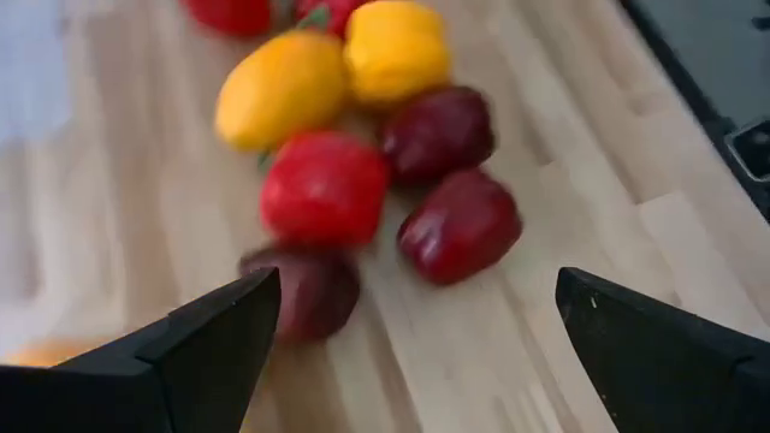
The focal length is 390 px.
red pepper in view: yes
